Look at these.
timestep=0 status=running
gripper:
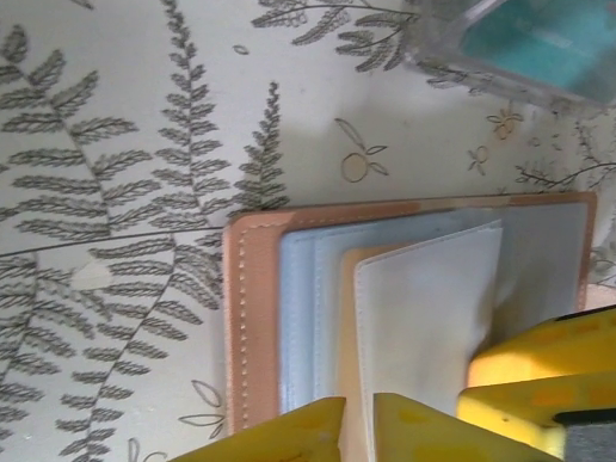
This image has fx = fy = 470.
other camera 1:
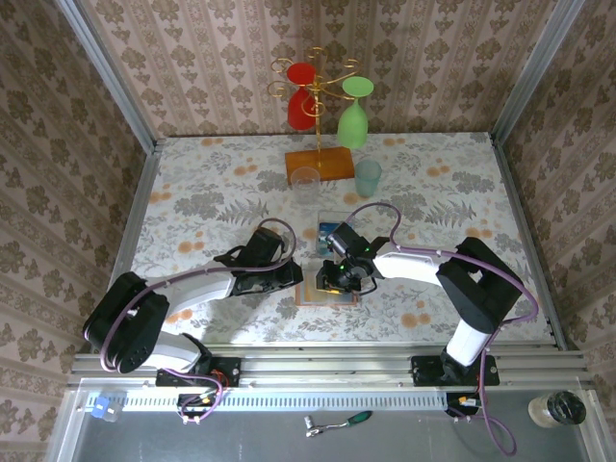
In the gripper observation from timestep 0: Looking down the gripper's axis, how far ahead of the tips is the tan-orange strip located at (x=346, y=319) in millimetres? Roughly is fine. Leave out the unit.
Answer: 36
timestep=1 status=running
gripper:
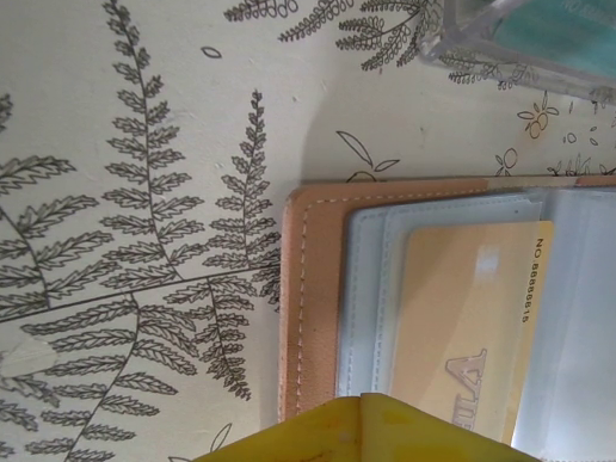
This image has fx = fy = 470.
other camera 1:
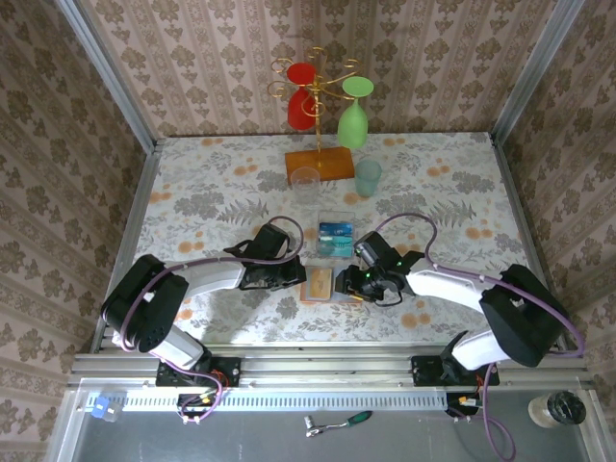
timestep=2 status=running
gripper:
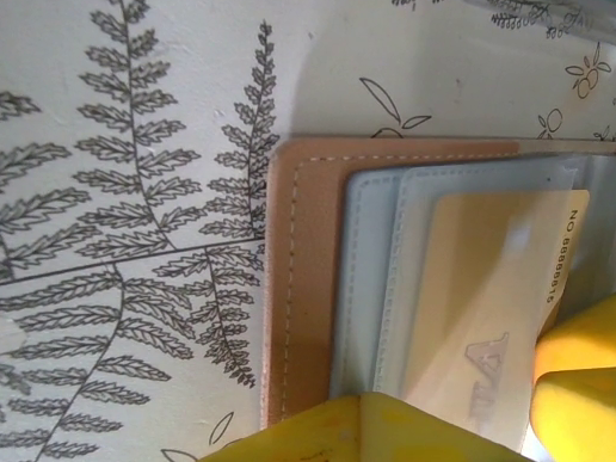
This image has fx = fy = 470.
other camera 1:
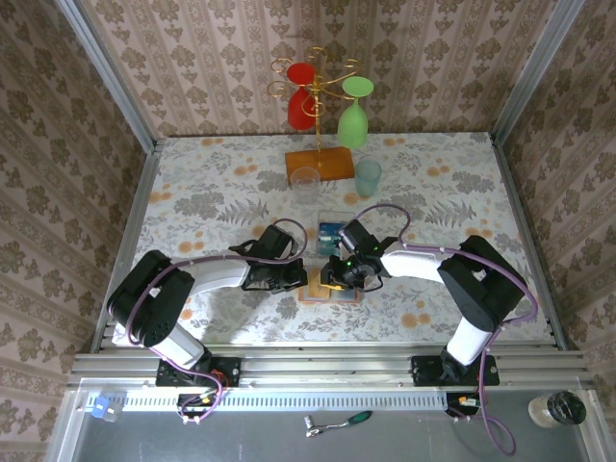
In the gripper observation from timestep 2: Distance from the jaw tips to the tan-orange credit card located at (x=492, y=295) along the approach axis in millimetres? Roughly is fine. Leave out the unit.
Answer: 24
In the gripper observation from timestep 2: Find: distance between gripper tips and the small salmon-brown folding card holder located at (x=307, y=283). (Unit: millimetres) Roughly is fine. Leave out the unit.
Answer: 32
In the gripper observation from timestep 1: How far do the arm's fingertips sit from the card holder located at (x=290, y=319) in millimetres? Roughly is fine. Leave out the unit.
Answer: 25
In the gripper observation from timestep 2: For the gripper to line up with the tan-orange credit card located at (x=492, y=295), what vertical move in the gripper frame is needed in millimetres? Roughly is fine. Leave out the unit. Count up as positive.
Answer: +14
